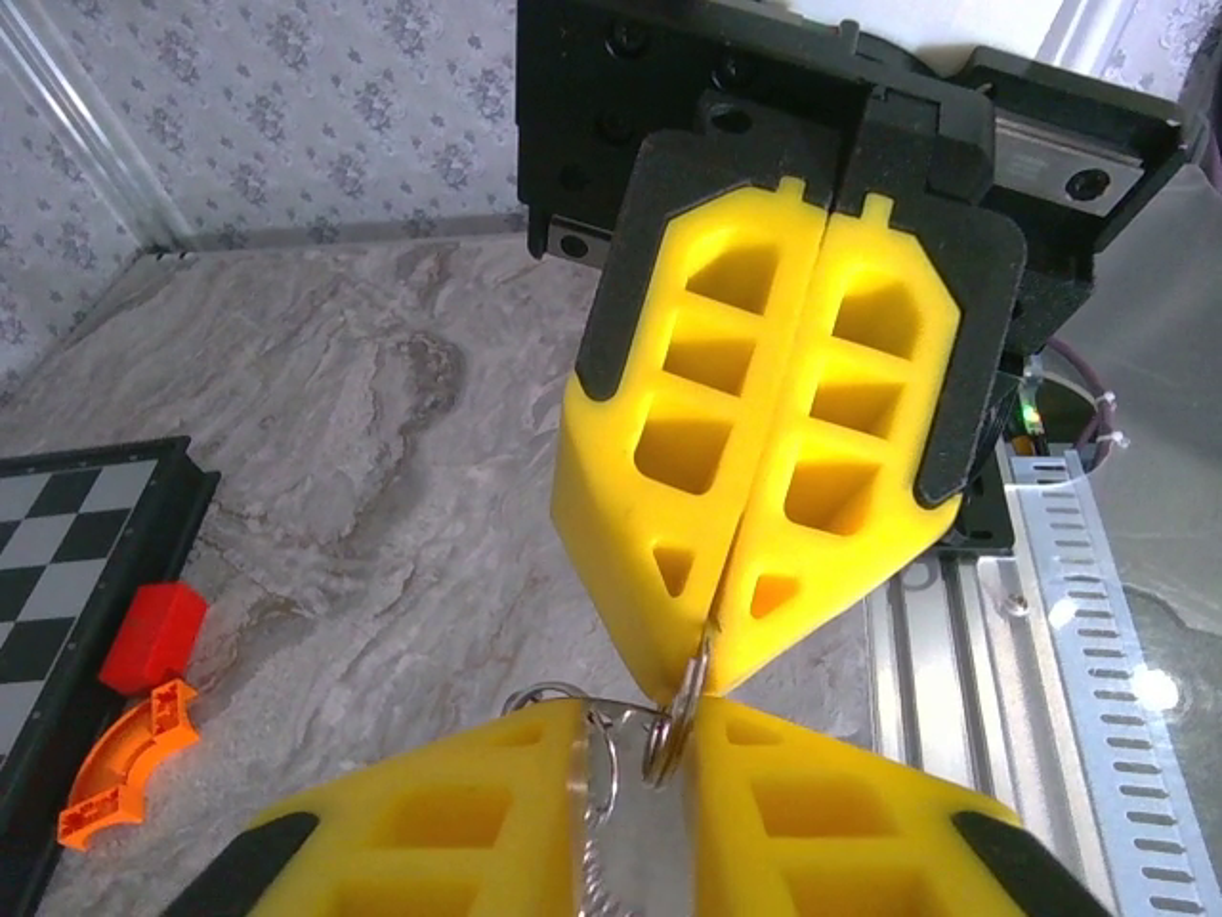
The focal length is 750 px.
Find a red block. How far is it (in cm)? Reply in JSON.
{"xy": [149, 650], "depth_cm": 42.2}
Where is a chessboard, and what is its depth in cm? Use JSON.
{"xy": [100, 524], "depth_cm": 47.6}
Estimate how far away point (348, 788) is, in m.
0.069
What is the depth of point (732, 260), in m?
0.099
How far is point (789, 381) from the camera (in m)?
0.093
